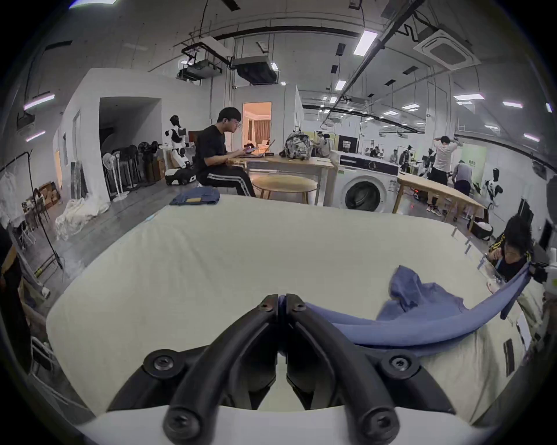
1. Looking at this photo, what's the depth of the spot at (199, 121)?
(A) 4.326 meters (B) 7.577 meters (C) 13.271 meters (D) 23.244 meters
A
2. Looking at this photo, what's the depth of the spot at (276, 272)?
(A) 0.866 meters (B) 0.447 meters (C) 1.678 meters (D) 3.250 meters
B
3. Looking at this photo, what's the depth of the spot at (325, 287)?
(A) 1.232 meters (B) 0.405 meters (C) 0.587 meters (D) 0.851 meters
B
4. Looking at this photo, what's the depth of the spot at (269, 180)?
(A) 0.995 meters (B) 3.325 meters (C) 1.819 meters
C
